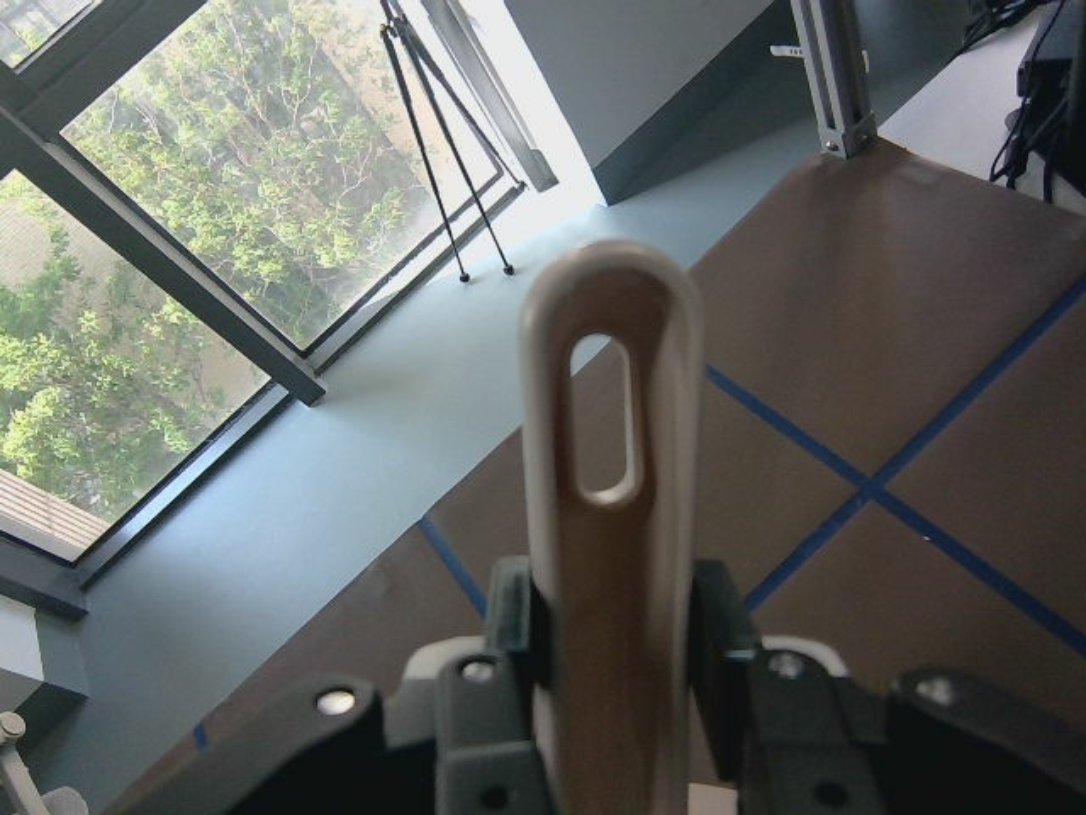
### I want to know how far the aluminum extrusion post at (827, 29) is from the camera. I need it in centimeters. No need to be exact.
About 56 cm.

